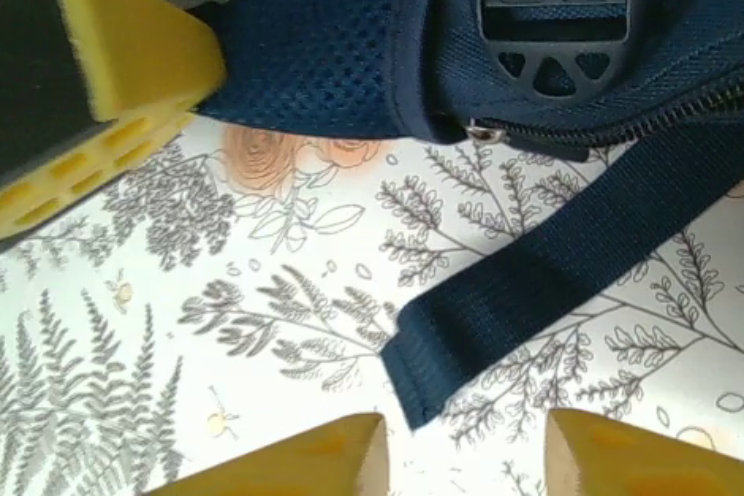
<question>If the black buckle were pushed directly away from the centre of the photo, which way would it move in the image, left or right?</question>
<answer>right</answer>
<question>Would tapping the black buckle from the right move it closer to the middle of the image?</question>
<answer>yes</answer>
